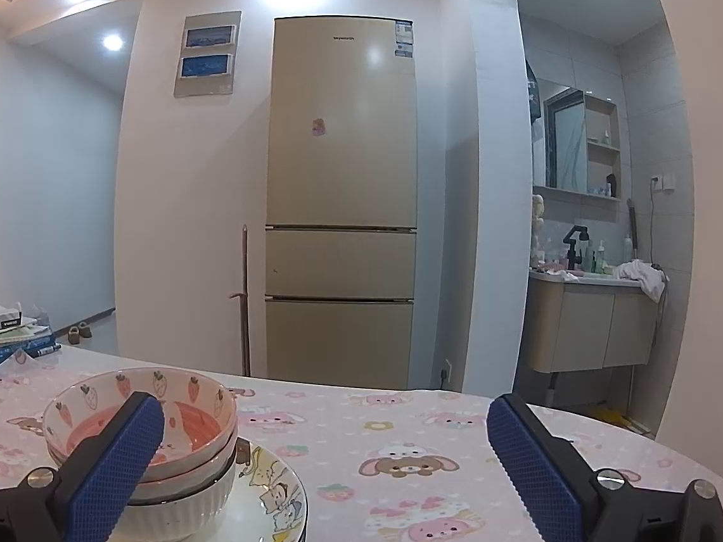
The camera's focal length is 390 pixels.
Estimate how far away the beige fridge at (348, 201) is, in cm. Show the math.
Physical size ≈ 51.4 cm
Endpoints: (267, 200), (416, 203)
Size in the image = √((416 − 267)² + (203 − 200)²) = 149 px
Distance = focal length × physical size / size in the image = 390 × 51.4 / 149 = 134.5 cm
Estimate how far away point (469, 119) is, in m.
1.437
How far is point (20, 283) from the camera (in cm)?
230.3
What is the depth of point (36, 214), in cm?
245.6
